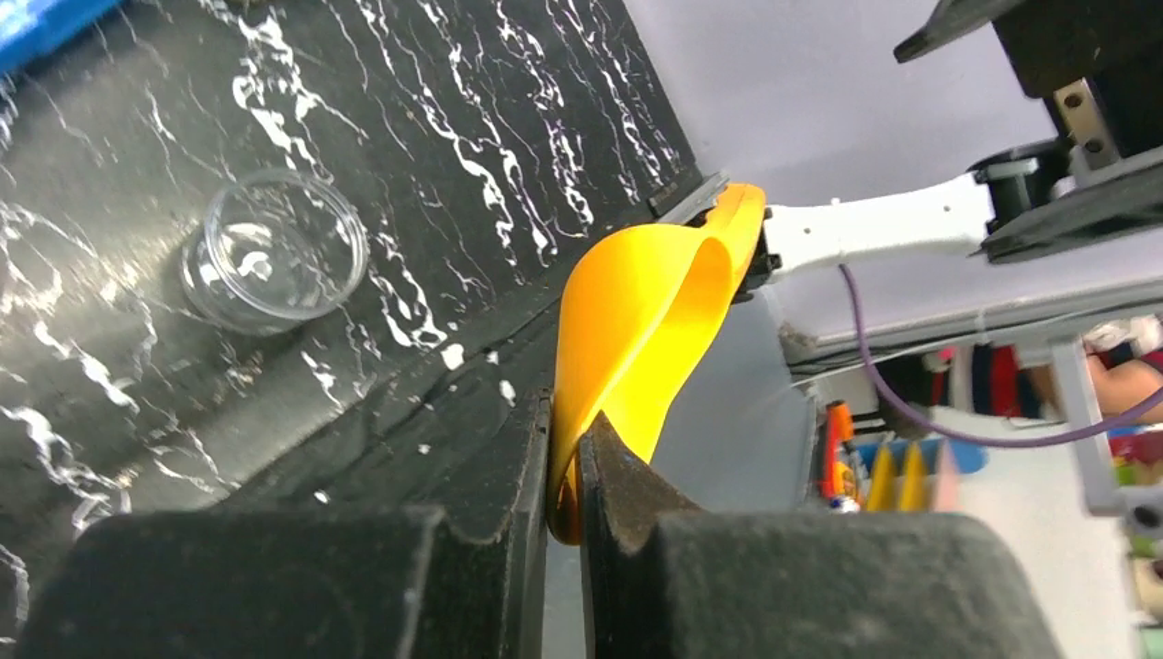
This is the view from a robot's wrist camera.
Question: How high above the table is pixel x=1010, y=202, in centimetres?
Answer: 32.4

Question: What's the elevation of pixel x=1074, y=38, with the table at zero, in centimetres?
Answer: 38.2

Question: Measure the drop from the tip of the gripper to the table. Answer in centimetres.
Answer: 26.9

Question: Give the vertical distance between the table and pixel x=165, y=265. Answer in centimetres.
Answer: 0.0

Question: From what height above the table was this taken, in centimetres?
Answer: 37.5

